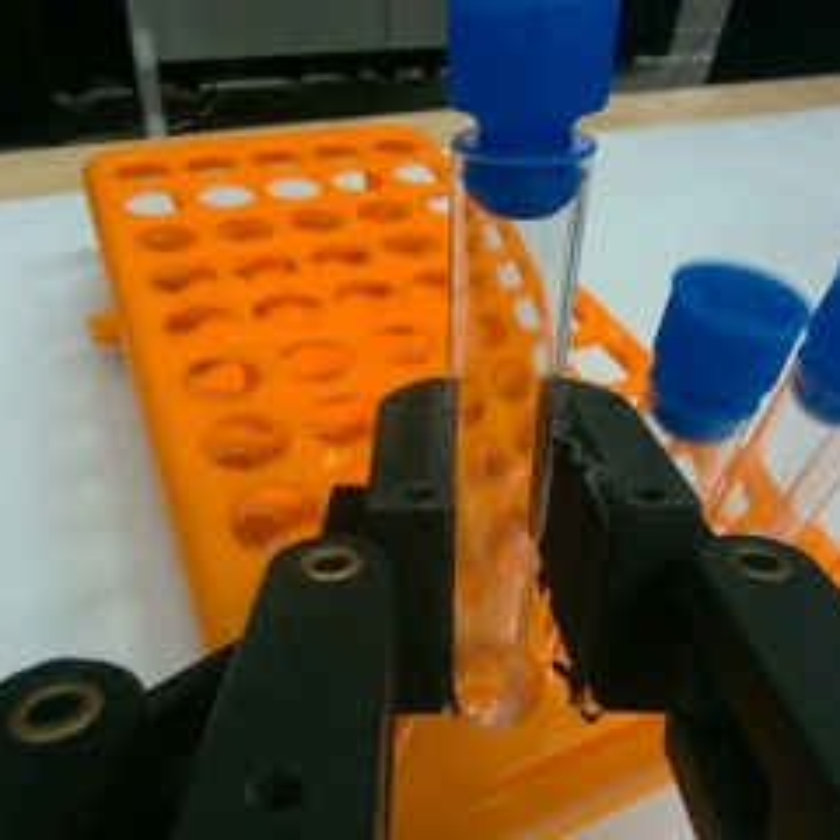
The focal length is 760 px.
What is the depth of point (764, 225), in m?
0.37
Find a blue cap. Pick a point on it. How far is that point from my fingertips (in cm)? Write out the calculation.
Where the fingertips would meet: at (492, 471), depth ≈ 11.4 cm
Blue cap: at (733, 323), depth ≈ 8.5 cm
Forward = object depth - fingertip depth = 8.5 - 11.4 = -2.9 cm
Right of the fingertips ≈ 2.5 cm
Down from the fingertips ≈ -1.8 cm
Total distance = √(forward² + right² + down²) = √((-2.9)² + 2.5² + (-1.8)²) = 4.2 cm
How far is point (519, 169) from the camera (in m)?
0.06
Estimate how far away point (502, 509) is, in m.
0.08
